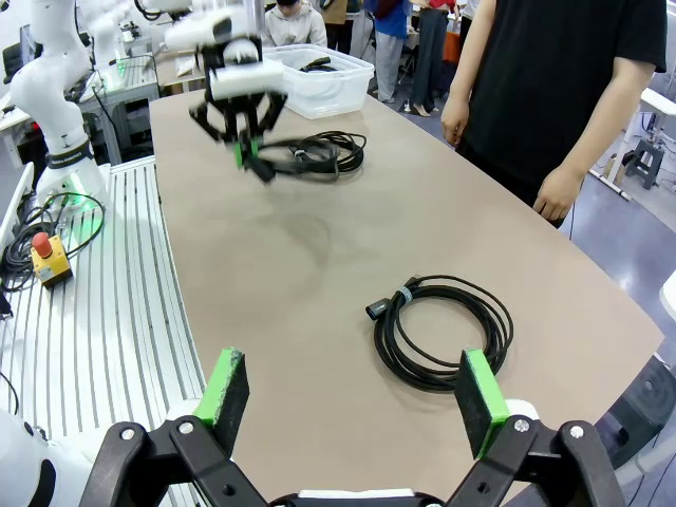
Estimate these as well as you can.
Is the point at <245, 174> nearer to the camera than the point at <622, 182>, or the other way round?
The point at <245, 174>

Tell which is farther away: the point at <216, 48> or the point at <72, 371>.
The point at <72, 371>

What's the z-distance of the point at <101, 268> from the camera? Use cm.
67.3 cm

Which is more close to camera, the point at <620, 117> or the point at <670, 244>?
The point at <620, 117>

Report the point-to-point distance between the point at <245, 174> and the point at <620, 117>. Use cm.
72.8 cm

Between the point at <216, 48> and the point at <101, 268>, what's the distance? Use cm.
53.5 cm

